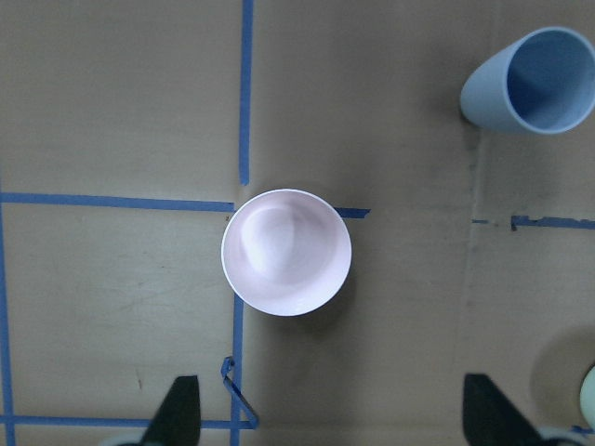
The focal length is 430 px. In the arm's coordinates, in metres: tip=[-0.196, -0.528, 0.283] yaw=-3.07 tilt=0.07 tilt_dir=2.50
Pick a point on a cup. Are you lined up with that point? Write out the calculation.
Cup: at (534, 87)
Spot straight below the gripper: (297, 239)
Gap right in the image: about 0.216 m
Gap up in the image: about 0.142 m
Image right, in the arm's axes = (cos(yaw), sin(yaw)) = (cos(-3.07), sin(-3.07)) = (-0.997, -0.072)
Image up, in the arm's axes = (-sin(yaw), cos(yaw)) = (0.072, -0.997)
Move = gap right * image right + gap up * image up = 0.216 * (-0.997, -0.072) + 0.142 * (0.072, -0.997) = (-0.205, -0.157) m
New position = tip + move = (-0.196, -0.528) + (-0.205, -0.157) = (-0.401, -0.685) m
Length of the move = sqrt((-0.205)^2 + (-0.157)^2) = 0.258 m
Lined up (within 0.02 m)? 0.258 >= 0.02, so no
